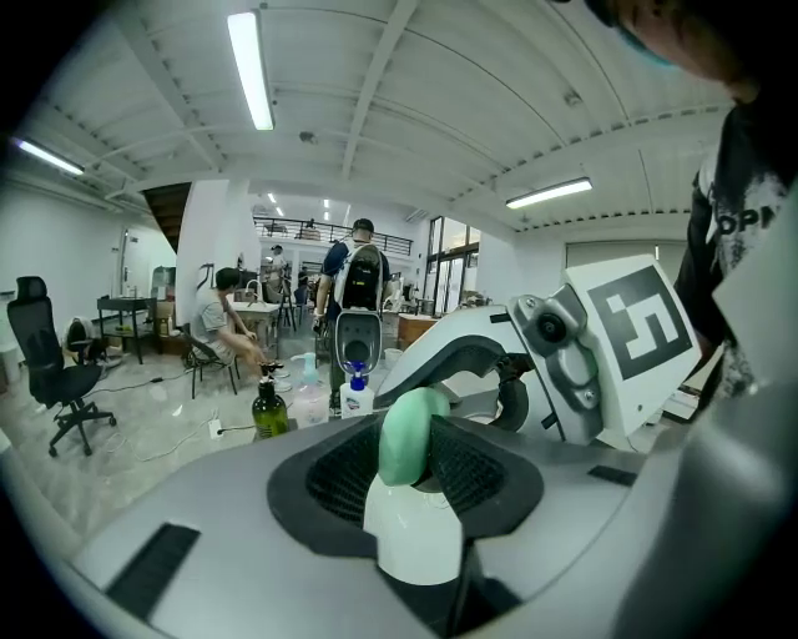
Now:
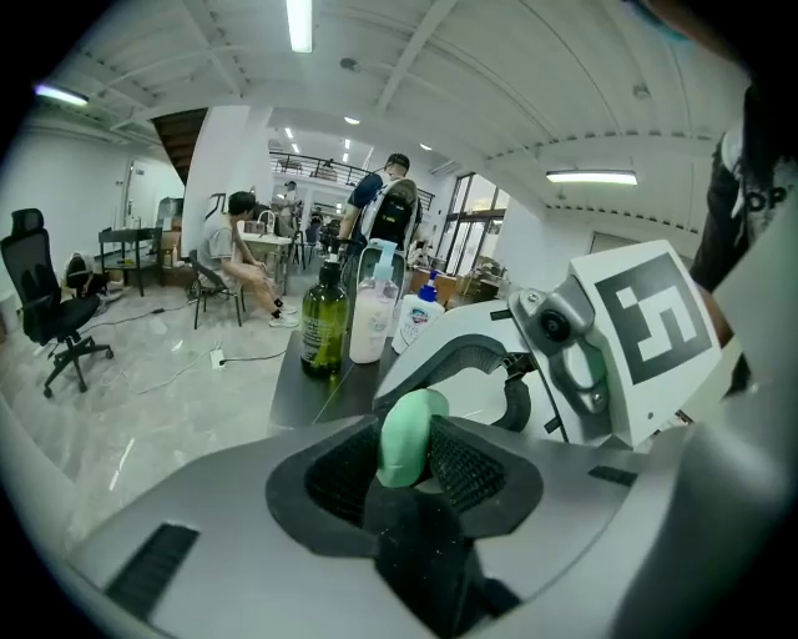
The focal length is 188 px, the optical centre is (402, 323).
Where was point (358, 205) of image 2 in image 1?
[329, 274]
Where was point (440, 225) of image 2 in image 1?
[422, 267]
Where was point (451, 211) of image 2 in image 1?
[431, 252]
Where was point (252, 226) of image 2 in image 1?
[241, 295]
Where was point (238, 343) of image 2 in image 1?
[234, 412]
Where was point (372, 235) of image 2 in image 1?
[344, 300]
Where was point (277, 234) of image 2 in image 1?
[266, 300]
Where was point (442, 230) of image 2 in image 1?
[424, 272]
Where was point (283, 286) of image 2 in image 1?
[275, 350]
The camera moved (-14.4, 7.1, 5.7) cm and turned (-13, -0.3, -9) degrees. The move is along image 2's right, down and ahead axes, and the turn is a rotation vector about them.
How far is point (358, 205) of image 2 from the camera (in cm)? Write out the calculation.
Same point in image 1: (329, 274)
Lens distortion: too large to triangulate
Depth by eye: about 110.8 cm
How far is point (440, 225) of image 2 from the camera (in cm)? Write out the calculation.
Same point in image 1: (422, 267)
Lens distortion: small
Without the rotation = (422, 267) rotated by (13, 0.3, 9) degrees = (438, 221)
Parallax in y = 221 - 225 = -4 px, too small to triangulate
Depth by eye: about 700.3 cm
